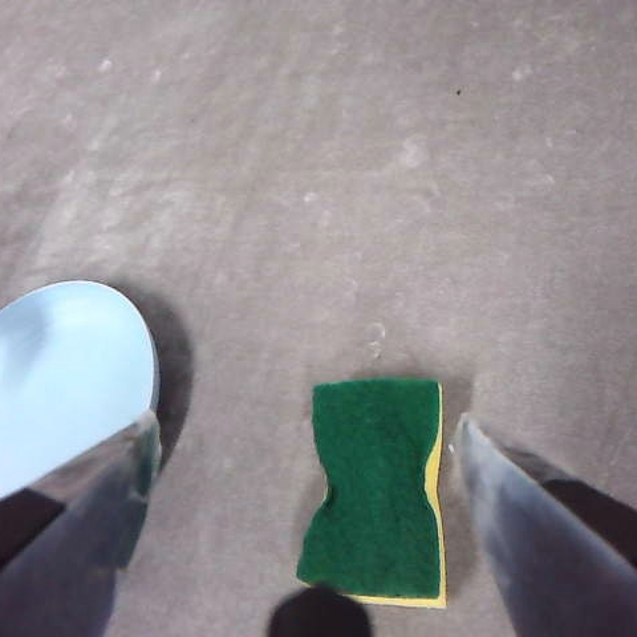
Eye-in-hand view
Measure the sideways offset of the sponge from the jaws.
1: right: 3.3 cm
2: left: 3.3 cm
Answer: 1: right: 3.3 cm
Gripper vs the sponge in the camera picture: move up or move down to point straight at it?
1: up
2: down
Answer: 2: down
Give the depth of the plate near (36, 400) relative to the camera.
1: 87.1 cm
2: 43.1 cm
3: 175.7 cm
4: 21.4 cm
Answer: 2: 43.1 cm
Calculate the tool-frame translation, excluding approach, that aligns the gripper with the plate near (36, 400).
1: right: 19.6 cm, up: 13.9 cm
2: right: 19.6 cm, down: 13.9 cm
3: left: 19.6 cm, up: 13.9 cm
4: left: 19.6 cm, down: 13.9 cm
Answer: 4: left: 19.6 cm, down: 13.9 cm
